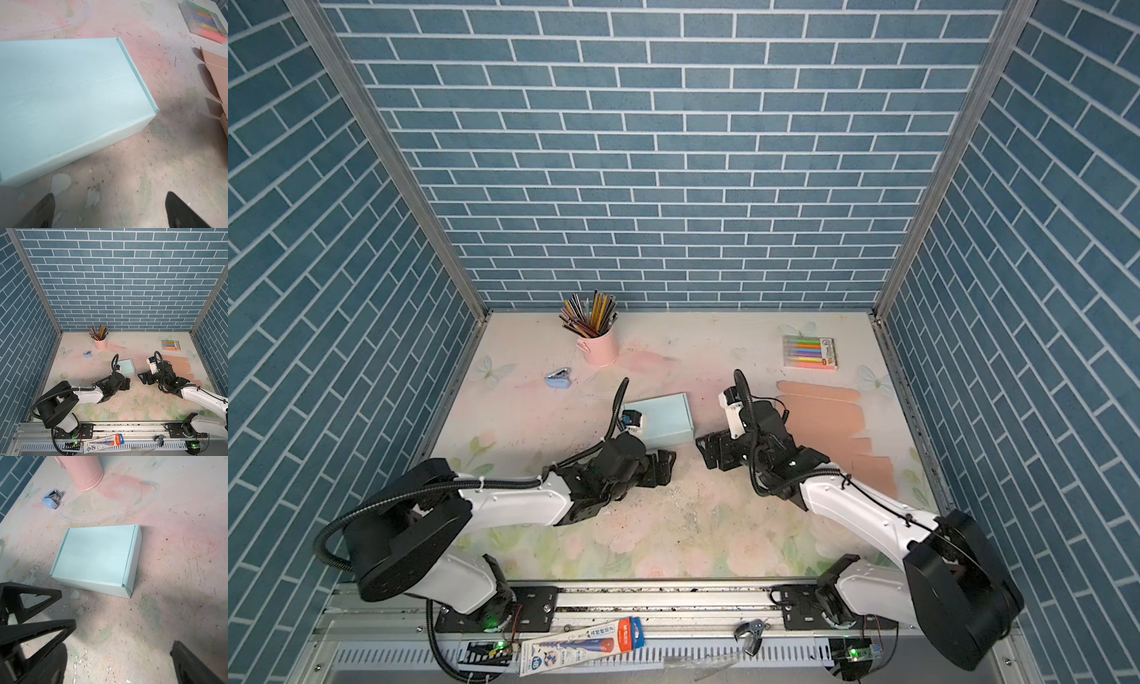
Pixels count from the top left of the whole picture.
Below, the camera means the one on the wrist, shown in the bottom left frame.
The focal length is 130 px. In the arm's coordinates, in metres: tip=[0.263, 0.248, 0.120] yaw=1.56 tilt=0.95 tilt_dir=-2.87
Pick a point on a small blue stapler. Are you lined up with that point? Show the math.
Small blue stapler: at (51, 499)
Going straight down, the gripper lands at: (143, 643)
Gap right in the picture ~ -0.228 m
Gap up in the picture ~ 0.352 m
Picture right, in the arm's axes = (cos(yaw), sin(yaw)) = (cos(1.56), sin(1.56)) = (0.011, 1.000)
Picture up, in the arm's axes = (-sin(yaw), cos(yaw)) = (-1.000, 0.011)
Move = gap right * picture right + gap up * picture up = -0.228 * (0.011, 1.000) + 0.352 * (-1.000, 0.011) = (-0.355, -0.224) m
Goal = tip + move = (0.263, 0.248) + (-0.355, -0.224) = (-0.092, 0.024) m
Length of the move = sqrt((-0.355)**2 + (-0.224)**2) = 0.420 m
Lined up (within 0.02 m)? 0.420 >= 0.02, so no
